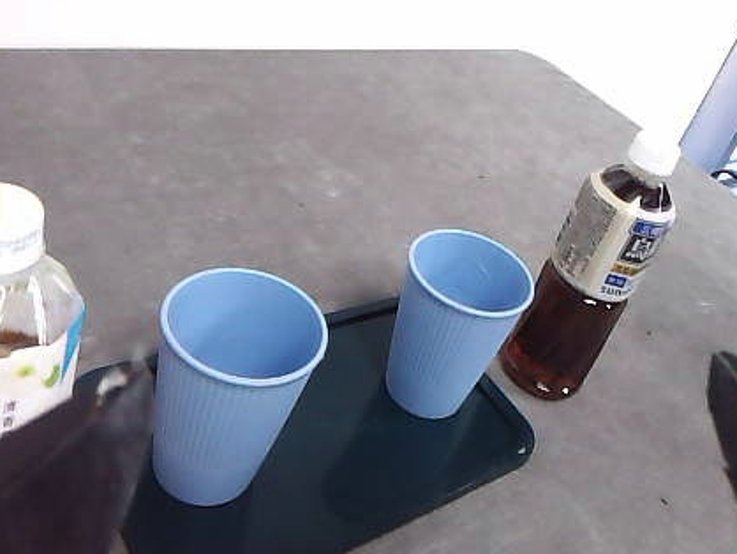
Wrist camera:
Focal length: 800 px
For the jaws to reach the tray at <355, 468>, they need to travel 4.9 cm left, 26.2 cm down and 29.6 cm forward.
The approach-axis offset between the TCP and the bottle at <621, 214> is 37.7 cm.
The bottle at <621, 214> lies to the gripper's right.
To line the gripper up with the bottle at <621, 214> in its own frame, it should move 12.2 cm right and 12.7 cm down.
